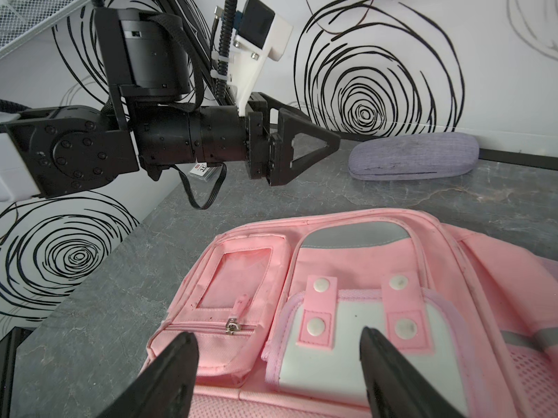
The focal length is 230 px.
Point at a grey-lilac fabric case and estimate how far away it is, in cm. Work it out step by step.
Position in the image: (425, 155)
Opposite edges: (412, 135), (415, 179)
Size in the image = √((415 - 412)² + (179 - 135)²) = 44 px
Physical size ≈ 5.9 cm
Distance from the camera = focal length × physical size / size in the image = 230 × 5.9 / 44 = 30.8 cm
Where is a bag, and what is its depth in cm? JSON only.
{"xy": [286, 286], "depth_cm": 22.1}
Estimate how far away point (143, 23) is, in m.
0.168
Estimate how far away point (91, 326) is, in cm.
43.4
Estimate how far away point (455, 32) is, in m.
0.282
